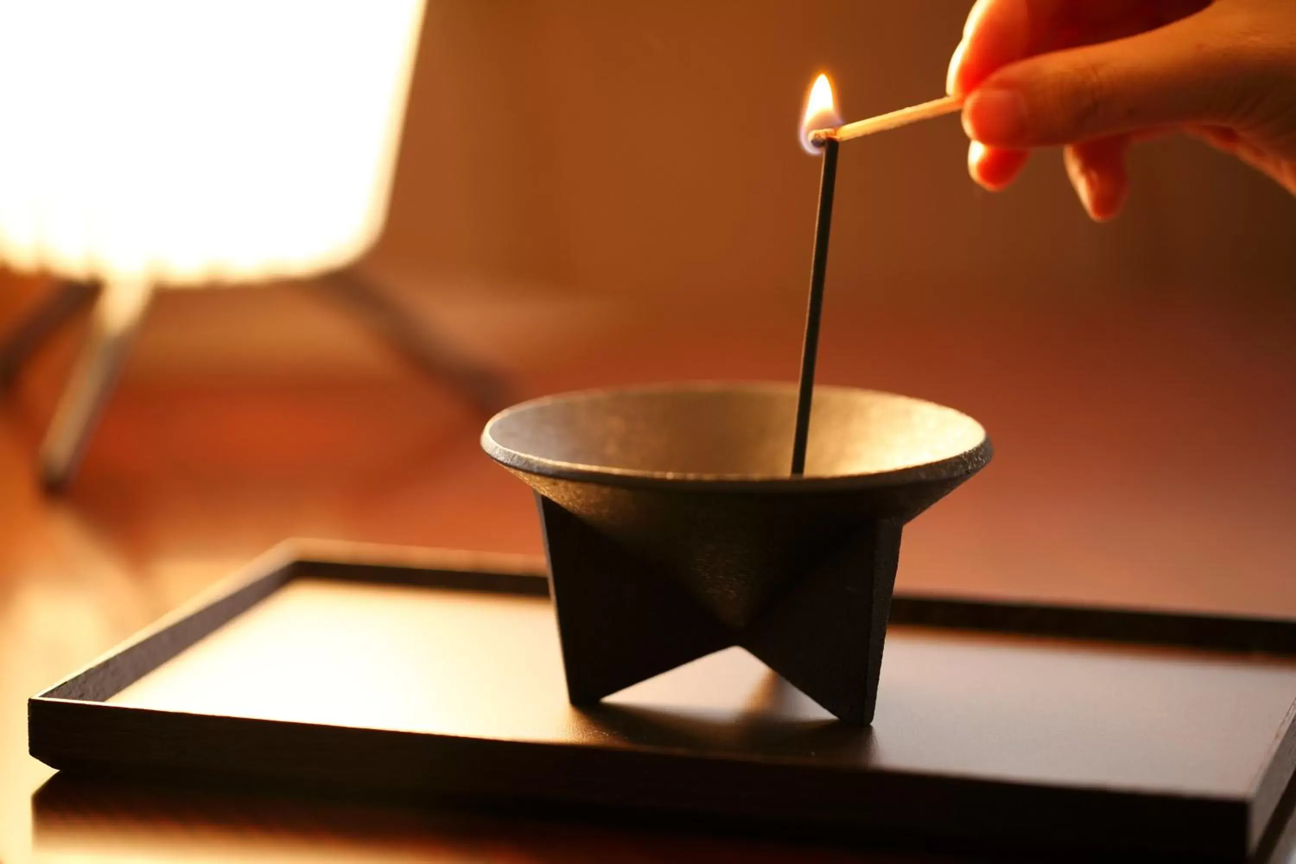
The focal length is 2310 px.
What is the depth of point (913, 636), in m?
0.510
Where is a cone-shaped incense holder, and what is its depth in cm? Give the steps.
Position in the image: (731, 527)
Endpoints: (544, 527), (988, 457)
Span in pixels = √((988 − 544)² + (527 − 457)²) = 449 px
Actual span ≈ 8.8 cm
Depth = focal length × actual span ÷ span in pixels = 2310 × 8.8 ÷ 449 = 45.3 cm
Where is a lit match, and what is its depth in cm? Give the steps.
Position in the image: (888, 121)
Endpoints: (810, 141), (962, 101)
Span in pixels = √((962 − 810)² + (141 − 101)²) = 157 px
Actual span ≈ 3.0 cm
Depth = focal length × actual span ÷ span in pixels = 2310 × 3.0 ÷ 157 = 44.1 cm
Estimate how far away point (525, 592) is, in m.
0.538
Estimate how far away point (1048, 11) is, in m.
0.544
